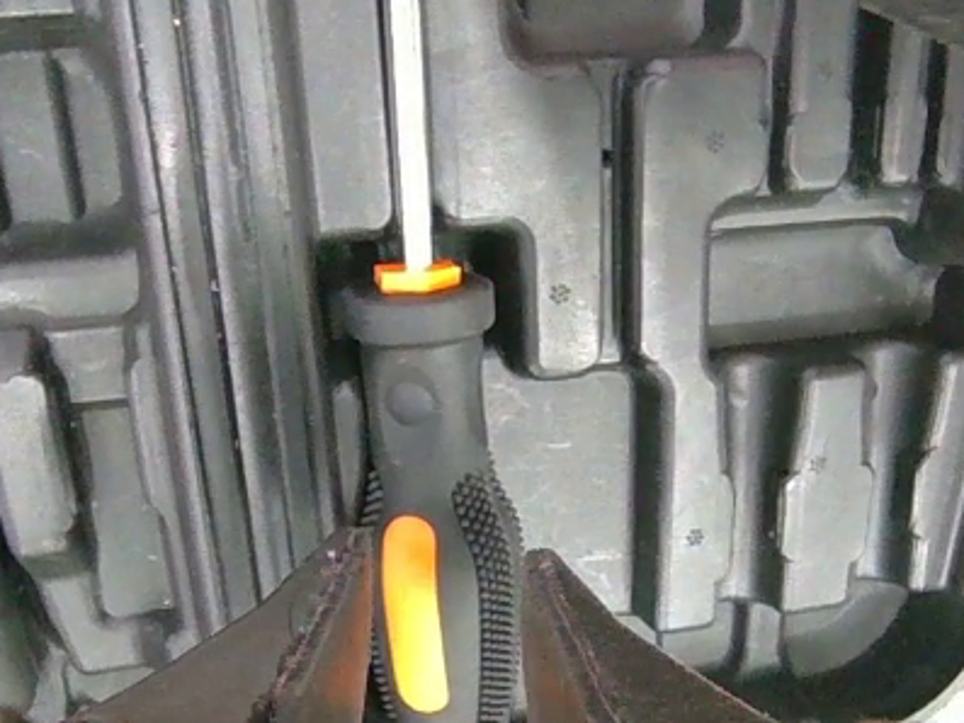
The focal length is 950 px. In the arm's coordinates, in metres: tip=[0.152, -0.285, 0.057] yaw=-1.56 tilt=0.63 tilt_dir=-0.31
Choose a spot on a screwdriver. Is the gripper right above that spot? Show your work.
Screwdriver: pixel (445, 644)
Spot straight below the gripper: (424, 533)
Offset right in the picture ≈ 0.004 m
Offset up in the picture ≈ -0.021 m
Picture right, in the arm's axes = (cos(yaw), sin(yaw)) = (cos(-1.56), sin(-1.56)) = (0.011, -1.000)
Picture up, in the arm's axes = (-sin(yaw), cos(yaw)) = (1.000, 0.011)
Move = offset right * picture right + offset up * picture up = 0.004 * (0.011, -1.000) + (-0.021) * (1.000, 0.011) = (-0.021, -0.004) m
New position = tip + move = (0.152, -0.285) + (-0.021, -0.004) = (0.131, -0.289) m
Length of the move = sqrt((-0.021)^2 + (-0.004)^2) = 0.021 m
Lined up (within 0.02 m)? 0.021 >= 0.02, so no
